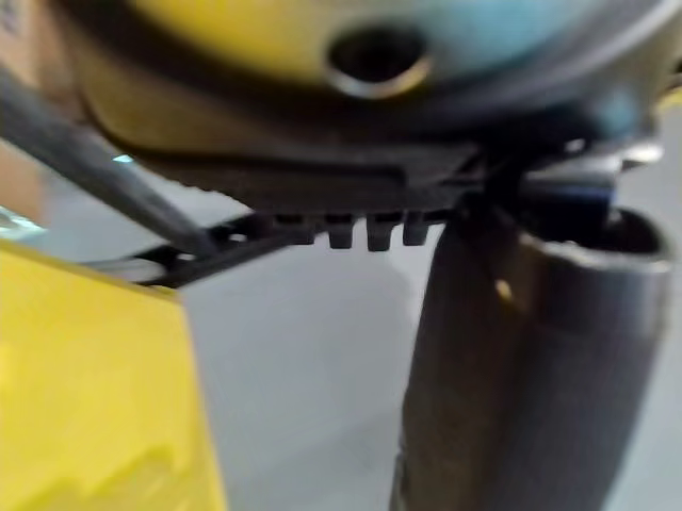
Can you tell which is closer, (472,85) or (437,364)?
(472,85)

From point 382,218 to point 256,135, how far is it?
4.3 centimetres

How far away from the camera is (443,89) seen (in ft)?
0.15

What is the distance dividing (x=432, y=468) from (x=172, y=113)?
8.4 centimetres

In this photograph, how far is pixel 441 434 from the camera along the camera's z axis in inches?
2.64

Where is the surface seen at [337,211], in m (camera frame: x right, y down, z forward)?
(-0.004, -0.014, 0.072)

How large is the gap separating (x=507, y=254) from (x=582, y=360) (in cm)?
1.8

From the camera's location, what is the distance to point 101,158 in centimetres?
15.0

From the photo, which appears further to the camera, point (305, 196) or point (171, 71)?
point (305, 196)

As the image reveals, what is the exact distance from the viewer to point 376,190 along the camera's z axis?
63mm

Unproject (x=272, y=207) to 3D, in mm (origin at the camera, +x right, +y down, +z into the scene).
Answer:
(-18, -15, 69)

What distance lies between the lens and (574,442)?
0.05m

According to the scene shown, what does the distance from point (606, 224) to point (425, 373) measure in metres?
0.04

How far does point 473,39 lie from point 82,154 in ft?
0.56

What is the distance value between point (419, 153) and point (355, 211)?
2.3 cm

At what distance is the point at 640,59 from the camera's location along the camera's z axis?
0.04m

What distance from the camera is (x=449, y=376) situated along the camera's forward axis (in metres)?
0.06

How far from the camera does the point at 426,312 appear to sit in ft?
0.22

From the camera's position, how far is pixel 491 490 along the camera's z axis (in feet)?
0.20

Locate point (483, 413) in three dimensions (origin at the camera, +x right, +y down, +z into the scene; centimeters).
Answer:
(2.2, 2.4, 5.6)
